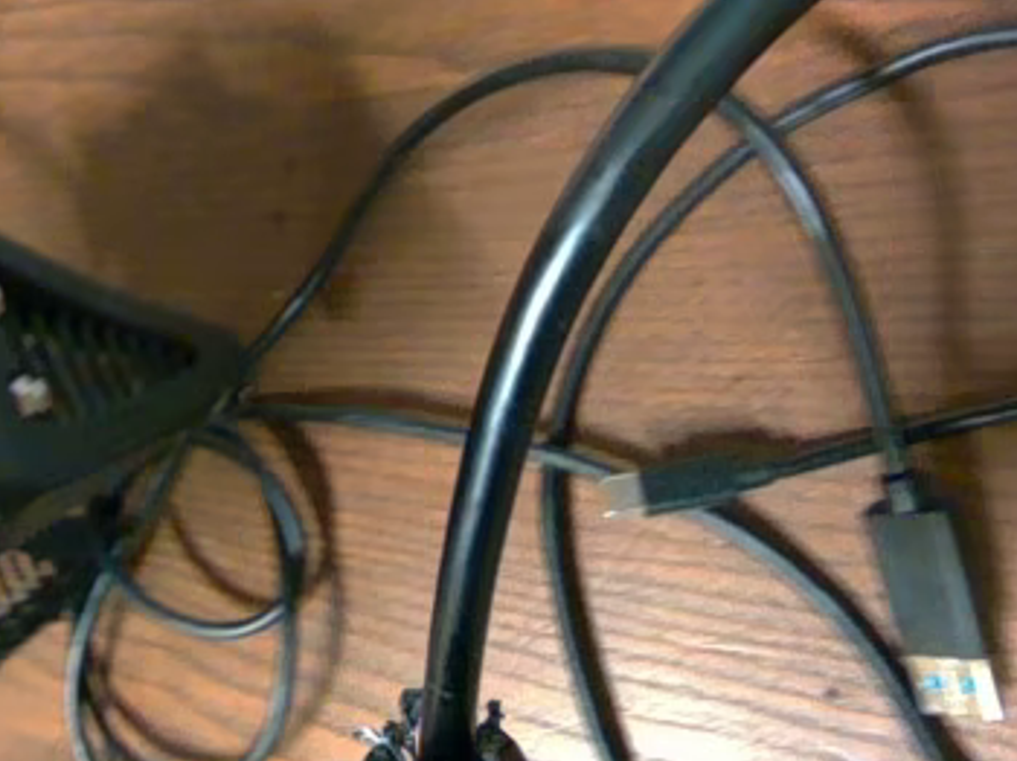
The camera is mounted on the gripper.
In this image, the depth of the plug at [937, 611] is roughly 6.6 inches.
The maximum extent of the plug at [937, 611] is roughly 1.7 inches.
